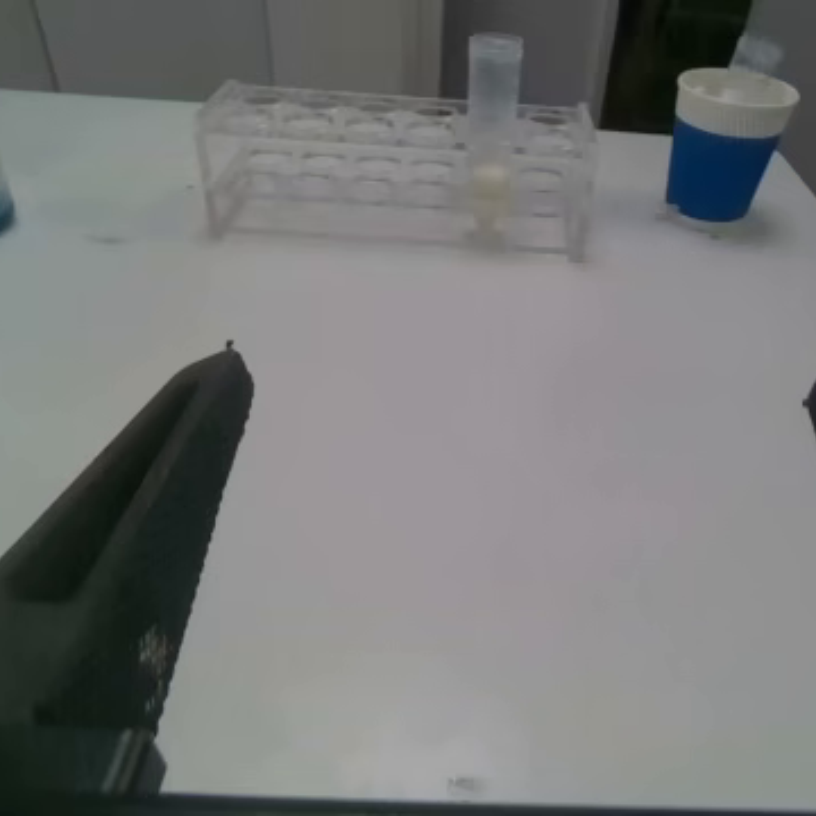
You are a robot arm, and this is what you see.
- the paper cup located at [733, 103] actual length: 9.8 centimeters.
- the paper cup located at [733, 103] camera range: 45.3 centimeters.
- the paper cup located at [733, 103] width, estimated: 6.4 centimeters.
